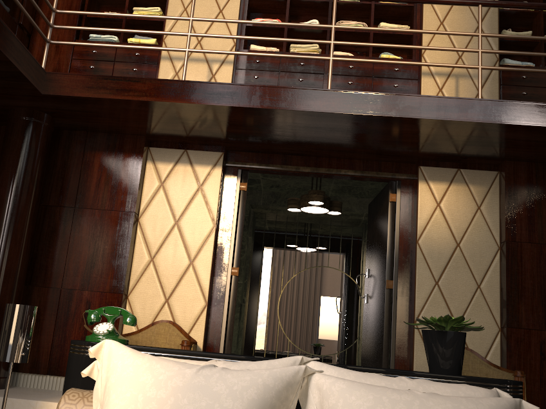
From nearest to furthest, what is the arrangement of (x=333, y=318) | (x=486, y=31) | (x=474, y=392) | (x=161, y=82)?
1. (x=474, y=392)
2. (x=161, y=82)
3. (x=486, y=31)
4. (x=333, y=318)

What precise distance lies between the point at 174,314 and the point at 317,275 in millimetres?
2299

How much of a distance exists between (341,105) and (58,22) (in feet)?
8.72

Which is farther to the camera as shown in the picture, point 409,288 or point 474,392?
point 409,288

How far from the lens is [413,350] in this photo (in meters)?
4.07

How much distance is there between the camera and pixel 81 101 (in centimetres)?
385

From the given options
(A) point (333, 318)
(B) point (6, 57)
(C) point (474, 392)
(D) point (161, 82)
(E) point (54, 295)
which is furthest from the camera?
(A) point (333, 318)

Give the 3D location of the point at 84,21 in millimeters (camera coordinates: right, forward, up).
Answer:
(-1612, 4878, 1567)

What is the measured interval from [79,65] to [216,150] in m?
1.38

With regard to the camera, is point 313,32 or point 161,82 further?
point 313,32

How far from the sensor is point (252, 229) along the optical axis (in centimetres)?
607

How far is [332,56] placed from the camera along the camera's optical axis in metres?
3.84

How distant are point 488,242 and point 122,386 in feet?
11.6

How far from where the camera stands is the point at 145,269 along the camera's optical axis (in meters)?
4.22

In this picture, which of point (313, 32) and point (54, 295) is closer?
point (54, 295)

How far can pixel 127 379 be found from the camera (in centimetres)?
124

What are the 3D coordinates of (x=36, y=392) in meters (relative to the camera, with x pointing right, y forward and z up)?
(-1.56, 3.69, -1.24)

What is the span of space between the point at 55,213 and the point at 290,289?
8.88 feet

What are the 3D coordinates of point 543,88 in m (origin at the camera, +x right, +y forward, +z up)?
(2.13, 4.57, 0.91)

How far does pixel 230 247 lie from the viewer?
440 cm

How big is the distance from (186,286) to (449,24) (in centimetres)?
295

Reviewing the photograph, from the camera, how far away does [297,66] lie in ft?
15.3

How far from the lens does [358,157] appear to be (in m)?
4.47
